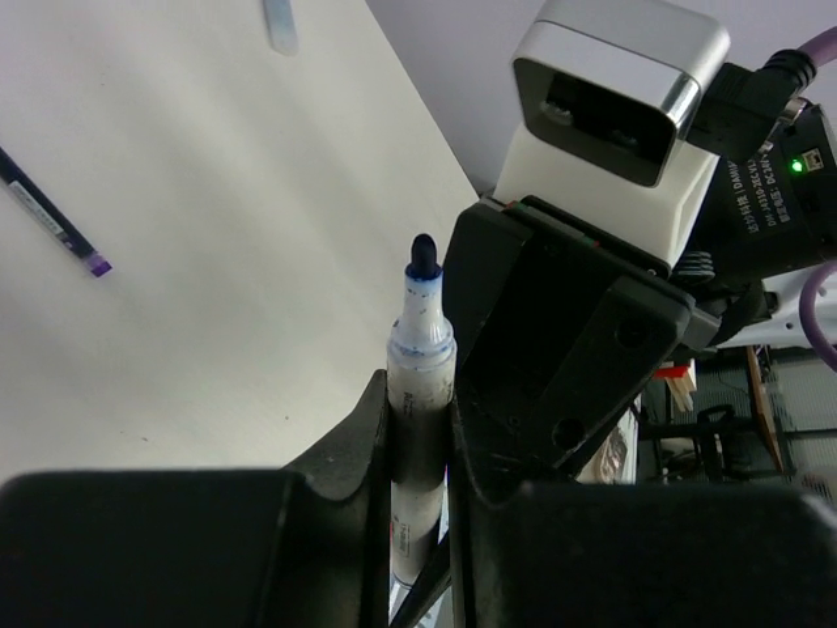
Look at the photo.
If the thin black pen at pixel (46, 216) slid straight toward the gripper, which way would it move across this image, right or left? right
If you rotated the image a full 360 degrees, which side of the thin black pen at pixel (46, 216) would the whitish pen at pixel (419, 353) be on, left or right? right
